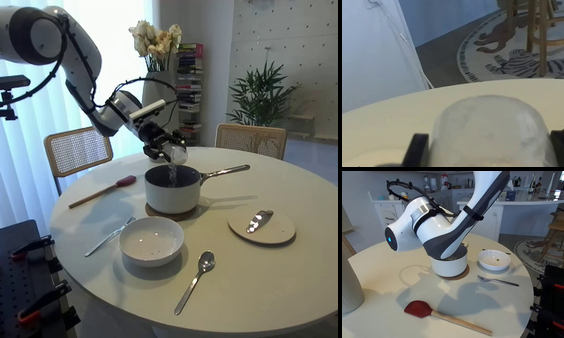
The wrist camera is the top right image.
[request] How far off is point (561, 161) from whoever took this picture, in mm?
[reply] 157 mm from the camera.
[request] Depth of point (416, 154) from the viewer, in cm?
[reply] 13.8 cm.
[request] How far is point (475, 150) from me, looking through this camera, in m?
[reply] Depth: 0.143 m.
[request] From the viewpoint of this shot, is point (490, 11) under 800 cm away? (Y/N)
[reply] Y
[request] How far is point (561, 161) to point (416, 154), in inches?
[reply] 2.6 in or so.
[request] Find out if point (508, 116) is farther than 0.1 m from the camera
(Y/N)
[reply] Y
